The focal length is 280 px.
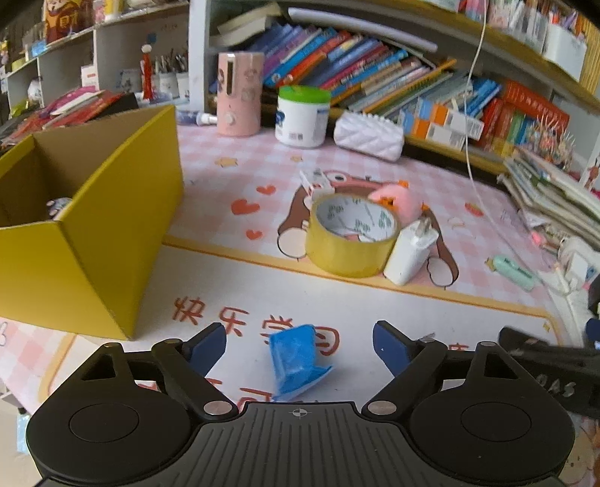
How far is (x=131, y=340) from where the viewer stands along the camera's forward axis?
0.186 meters

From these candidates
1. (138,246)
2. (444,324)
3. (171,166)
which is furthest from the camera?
(171,166)

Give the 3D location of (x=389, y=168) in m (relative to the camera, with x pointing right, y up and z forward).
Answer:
(0.153, 0.159, 0.458)

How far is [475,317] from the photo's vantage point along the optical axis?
242mm

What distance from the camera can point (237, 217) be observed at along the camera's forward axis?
30.8cm

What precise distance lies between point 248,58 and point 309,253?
368 mm

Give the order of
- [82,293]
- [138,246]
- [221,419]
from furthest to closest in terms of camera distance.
[138,246] > [82,293] > [221,419]

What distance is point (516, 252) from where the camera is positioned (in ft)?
1.099

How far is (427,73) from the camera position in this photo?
17.84 inches

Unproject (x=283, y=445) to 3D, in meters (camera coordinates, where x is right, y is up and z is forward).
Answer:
(-0.004, -0.038, 0.048)

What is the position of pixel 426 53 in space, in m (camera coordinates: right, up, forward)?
(0.268, 0.441, 0.437)

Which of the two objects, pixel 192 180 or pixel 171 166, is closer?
pixel 171 166

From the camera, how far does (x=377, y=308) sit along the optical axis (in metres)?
0.240

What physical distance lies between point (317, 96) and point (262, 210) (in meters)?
0.240

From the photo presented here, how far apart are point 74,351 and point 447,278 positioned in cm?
36.9

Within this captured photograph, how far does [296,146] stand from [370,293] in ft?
1.039

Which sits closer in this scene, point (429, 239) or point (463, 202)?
point (429, 239)

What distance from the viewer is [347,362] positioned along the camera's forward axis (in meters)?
0.200

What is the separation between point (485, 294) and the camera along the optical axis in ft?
0.876

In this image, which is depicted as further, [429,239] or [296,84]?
[296,84]

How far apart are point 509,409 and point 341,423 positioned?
4.4 centimetres

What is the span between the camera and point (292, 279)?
0.831 feet

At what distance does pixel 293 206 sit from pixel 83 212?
0.244 metres
